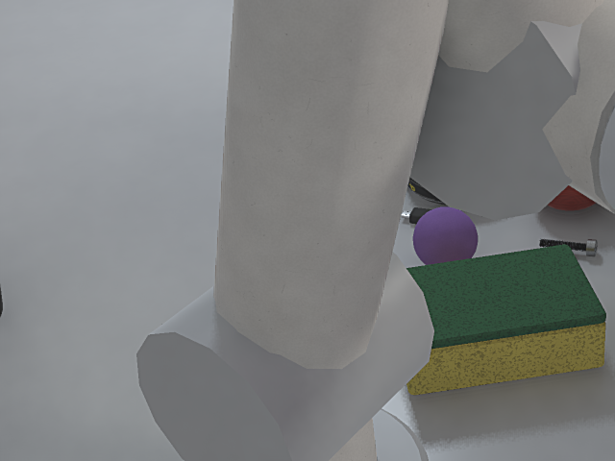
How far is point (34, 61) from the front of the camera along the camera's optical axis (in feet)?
3.61

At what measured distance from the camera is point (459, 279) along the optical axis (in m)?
0.62

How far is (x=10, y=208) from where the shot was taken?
2.764ft

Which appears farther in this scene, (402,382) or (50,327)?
(50,327)

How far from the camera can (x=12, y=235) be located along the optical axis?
807 mm

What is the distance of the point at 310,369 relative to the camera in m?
0.42

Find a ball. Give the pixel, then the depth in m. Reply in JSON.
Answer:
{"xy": [445, 236], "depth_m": 0.672}

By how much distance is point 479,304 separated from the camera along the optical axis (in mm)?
601

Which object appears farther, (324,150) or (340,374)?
(340,374)

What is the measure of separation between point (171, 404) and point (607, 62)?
23.7 centimetres

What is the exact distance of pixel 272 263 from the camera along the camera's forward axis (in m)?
0.39

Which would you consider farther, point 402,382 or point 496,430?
point 496,430

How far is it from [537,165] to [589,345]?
25.1 cm

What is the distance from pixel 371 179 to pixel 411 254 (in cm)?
36.7

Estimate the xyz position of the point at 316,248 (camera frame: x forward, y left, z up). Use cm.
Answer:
(37.6, -0.3, -0.6)

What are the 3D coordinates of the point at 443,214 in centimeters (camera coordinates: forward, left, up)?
(67.9, -8.8, 1.0)

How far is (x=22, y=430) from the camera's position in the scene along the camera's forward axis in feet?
2.02

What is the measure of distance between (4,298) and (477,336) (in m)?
0.34
